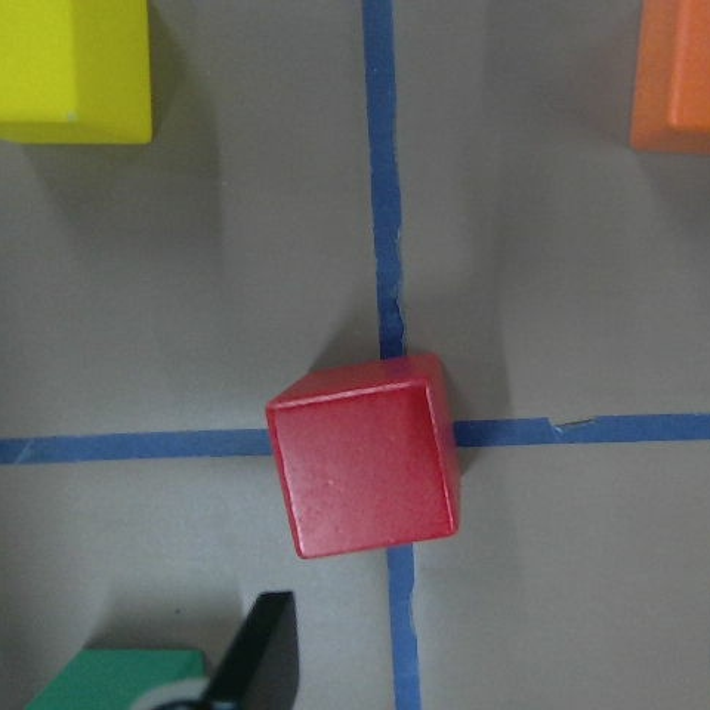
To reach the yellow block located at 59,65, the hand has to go left.
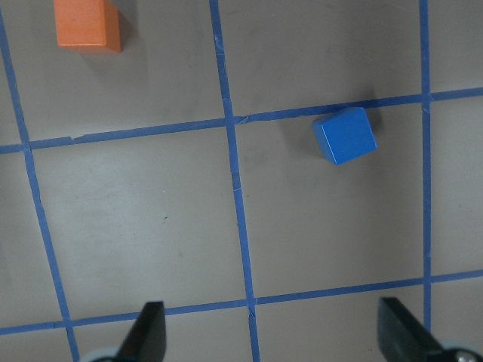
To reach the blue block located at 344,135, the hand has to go right.
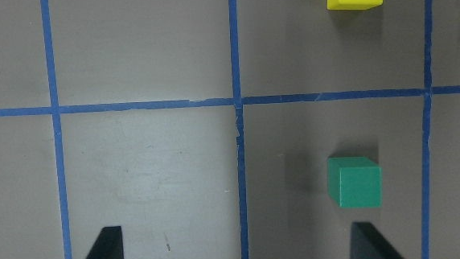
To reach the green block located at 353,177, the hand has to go right.
